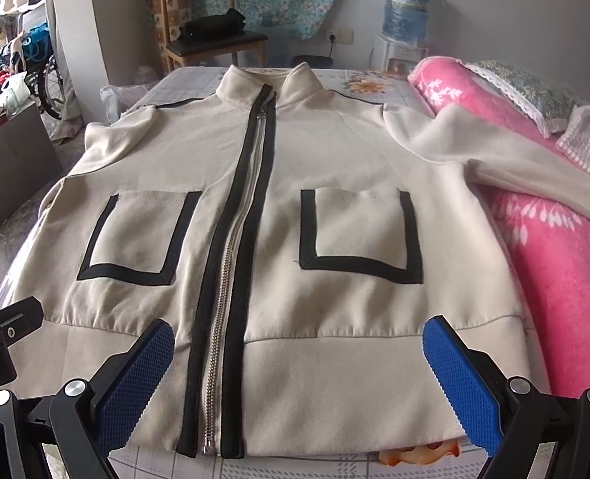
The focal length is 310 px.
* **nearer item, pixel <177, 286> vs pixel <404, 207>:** pixel <177, 286>
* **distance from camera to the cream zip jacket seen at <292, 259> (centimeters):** 24
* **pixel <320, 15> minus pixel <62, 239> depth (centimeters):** 111
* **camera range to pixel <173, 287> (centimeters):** 23
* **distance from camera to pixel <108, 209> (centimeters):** 28
